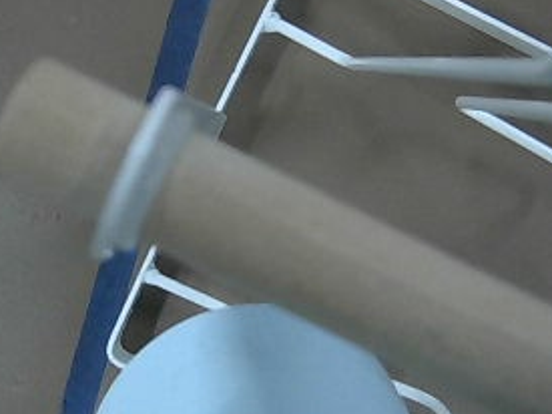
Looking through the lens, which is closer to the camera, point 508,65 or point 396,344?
point 396,344

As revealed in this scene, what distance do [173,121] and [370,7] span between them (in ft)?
0.593

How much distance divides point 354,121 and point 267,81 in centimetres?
2.7

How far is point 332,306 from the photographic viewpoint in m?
0.096

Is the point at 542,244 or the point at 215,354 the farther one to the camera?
the point at 542,244

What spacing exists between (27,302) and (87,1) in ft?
0.291

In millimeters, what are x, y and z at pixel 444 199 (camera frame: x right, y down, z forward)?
(48, -2, 270)

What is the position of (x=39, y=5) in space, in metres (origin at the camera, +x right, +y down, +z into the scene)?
(-0.067, -0.057, 0.265)

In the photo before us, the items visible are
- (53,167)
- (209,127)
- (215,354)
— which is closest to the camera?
(53,167)

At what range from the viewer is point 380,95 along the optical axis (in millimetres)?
267

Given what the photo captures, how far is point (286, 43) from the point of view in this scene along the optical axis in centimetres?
26.5

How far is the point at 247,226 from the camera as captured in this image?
93 mm

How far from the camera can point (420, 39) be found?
0.871ft

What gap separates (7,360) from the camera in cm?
27.1

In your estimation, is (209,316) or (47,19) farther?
(47,19)

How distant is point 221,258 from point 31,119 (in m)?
0.024

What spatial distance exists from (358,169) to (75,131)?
7.12 inches

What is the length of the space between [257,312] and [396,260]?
0.088 meters

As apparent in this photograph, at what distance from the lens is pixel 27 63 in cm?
26.6

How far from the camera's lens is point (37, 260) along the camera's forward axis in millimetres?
270

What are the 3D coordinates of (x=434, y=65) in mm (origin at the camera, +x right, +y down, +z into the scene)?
(44, -40, 266)

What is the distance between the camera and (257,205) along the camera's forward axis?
0.307 ft

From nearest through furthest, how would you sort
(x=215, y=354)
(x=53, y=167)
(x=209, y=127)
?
(x=53, y=167), (x=215, y=354), (x=209, y=127)
